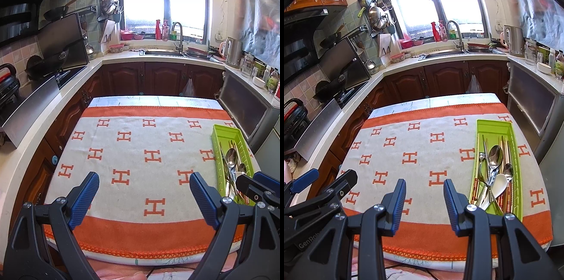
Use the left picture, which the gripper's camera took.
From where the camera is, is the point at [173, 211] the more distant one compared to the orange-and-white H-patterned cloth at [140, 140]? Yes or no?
no
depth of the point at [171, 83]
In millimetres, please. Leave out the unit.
1054
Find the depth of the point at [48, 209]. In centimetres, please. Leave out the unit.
6.4
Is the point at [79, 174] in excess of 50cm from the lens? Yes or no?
no
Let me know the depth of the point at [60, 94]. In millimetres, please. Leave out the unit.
501
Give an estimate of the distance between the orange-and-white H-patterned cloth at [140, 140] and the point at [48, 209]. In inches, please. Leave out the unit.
14.7
